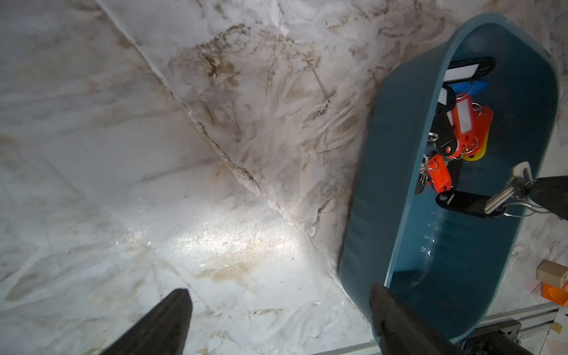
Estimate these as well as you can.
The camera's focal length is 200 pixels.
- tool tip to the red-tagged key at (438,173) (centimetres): 21.0
